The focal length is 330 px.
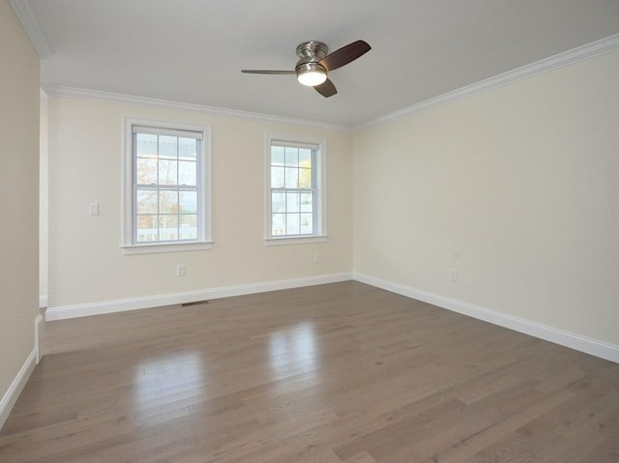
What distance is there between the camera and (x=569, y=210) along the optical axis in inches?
112

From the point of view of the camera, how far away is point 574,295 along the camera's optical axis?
285 centimetres

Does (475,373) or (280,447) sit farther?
(475,373)

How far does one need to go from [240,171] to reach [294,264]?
1562 millimetres

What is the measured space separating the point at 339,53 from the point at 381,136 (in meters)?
2.68

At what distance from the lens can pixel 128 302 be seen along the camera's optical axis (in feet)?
12.8

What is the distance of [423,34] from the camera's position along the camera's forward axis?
2.50 m

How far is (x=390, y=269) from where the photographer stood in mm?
4809

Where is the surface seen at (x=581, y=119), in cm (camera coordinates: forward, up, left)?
(275, 93, -224)

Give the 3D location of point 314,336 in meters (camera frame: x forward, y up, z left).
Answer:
(3.10, -0.98, -0.05)

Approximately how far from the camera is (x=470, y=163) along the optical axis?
365cm

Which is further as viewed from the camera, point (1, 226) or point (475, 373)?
point (475, 373)

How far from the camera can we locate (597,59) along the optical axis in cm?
264

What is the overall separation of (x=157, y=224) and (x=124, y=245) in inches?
18.2

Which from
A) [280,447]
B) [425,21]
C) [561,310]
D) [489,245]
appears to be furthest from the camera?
[489,245]

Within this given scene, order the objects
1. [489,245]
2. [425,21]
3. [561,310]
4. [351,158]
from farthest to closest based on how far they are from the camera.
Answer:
1. [351,158]
2. [489,245]
3. [561,310]
4. [425,21]

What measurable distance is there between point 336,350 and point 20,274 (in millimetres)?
2317

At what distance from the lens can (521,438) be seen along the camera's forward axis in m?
1.75

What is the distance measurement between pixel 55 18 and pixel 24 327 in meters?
2.15

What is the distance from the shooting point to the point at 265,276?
4773 mm

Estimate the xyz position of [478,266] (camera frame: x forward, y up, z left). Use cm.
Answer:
(362, -38, -183)

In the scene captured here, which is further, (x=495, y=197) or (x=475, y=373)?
(x=495, y=197)

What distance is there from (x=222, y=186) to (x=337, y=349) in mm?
2658
